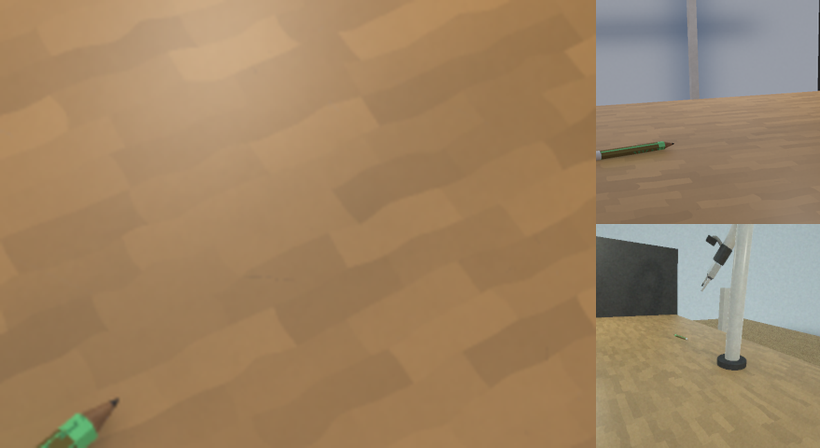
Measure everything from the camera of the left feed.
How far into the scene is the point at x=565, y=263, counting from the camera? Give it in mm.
Around 474 millimetres.
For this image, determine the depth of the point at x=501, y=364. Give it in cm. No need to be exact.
Depth: 45 centimetres.
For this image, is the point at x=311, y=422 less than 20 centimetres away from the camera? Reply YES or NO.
NO
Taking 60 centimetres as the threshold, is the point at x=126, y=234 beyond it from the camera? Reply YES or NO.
NO
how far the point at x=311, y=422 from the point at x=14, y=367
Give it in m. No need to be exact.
That's roughly 0.10 metres.
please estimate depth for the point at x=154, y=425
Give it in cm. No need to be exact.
Looks like 41 centimetres.
